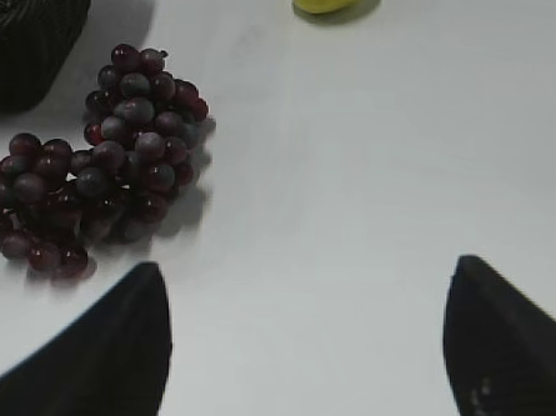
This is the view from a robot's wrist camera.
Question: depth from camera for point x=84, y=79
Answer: 20.2 in

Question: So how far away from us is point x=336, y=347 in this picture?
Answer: 14.1 in

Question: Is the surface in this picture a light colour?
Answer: Yes, it's whitish.

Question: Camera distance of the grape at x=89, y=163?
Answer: 15.3 in

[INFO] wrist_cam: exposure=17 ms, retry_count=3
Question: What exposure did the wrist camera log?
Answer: The wrist camera logged an exposure of 17 ms.

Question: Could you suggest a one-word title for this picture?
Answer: Grapes

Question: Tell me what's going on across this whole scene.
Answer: A cluster of dark reddish-purple grapes lies on the left of a pale, mostly empty surface. A dark object is partly visible in the top left corner, and the edge of something yellow shows at the top. Two black gripper fingers reach in from the bottom corners.

